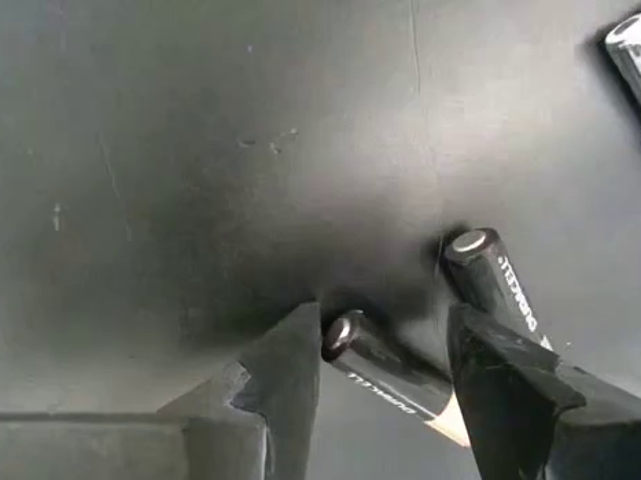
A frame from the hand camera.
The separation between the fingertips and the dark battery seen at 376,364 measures 10 millimetres.
